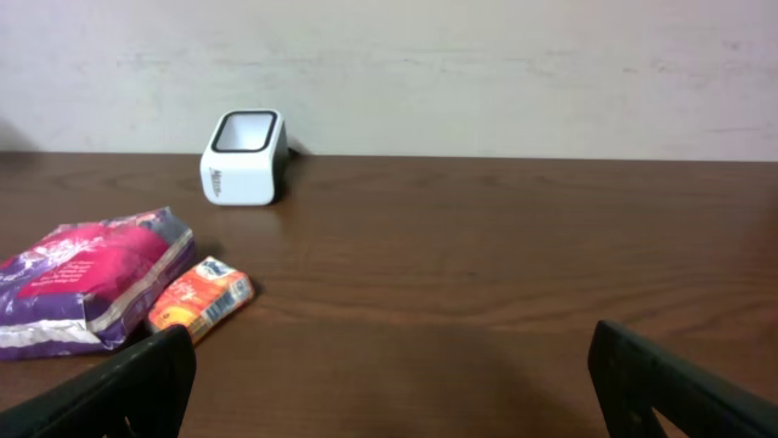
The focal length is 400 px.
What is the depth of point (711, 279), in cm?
35.6
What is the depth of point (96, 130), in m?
0.62
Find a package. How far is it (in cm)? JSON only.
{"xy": [85, 281], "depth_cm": 26.0}
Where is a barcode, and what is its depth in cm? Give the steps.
Location: (223, 304)
Edge pixels: (209, 317), (231, 297)
Size in pixels = sqrt((231 - 209)^2 + (317 - 297)^2) = 30 px
Actual size ≈ 2.2 cm
Distance from the camera = focal length * actual size / size in pixels = 400 * 2.2 / 30 = 29.3 cm
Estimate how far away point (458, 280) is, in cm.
36.4
